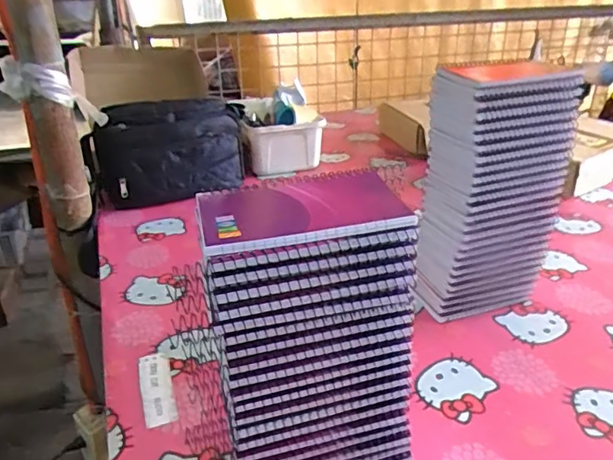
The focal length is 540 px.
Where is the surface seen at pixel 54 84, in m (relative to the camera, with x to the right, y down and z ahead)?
(-0.362, -0.210, 0.776)

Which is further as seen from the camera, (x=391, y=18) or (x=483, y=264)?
(x=391, y=18)

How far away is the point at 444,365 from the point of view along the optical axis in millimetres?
589

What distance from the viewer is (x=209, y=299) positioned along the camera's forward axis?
32.0cm

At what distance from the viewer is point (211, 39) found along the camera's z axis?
1457mm

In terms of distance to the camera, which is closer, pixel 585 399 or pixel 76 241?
pixel 585 399

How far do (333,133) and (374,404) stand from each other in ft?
3.542

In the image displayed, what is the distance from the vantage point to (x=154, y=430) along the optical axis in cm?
51.9

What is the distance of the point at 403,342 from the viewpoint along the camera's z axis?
38.5 centimetres

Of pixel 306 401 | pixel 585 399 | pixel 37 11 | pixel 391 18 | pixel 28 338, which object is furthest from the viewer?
pixel 28 338

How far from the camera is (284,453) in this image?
39.1 centimetres

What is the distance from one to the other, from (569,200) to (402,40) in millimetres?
823

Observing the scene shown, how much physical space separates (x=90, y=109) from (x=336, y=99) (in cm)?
93.7

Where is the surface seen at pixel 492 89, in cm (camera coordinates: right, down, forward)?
(18.6, -14.0, 54.0)

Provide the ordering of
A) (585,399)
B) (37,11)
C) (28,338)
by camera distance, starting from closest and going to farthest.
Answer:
(585,399) → (37,11) → (28,338)

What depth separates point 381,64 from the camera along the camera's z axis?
160.4cm

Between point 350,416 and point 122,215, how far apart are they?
65.6cm

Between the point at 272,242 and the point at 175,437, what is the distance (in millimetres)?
289

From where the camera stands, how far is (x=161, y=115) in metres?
0.948

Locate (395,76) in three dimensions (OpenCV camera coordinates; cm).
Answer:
(26.8, -46.1, 162.3)

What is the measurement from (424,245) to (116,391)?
15.01 inches

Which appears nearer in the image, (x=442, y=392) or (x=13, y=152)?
(x=442, y=392)

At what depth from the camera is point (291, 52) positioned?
1497 mm
